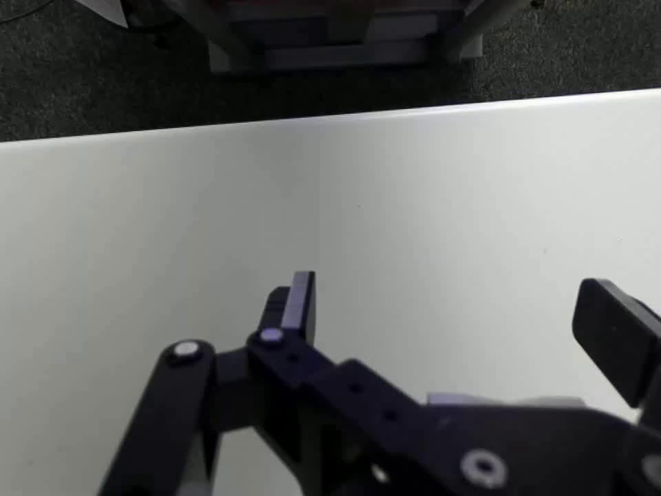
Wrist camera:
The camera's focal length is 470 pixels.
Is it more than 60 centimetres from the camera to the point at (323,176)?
No.
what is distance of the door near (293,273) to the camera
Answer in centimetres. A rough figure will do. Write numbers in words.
Can't see any door.
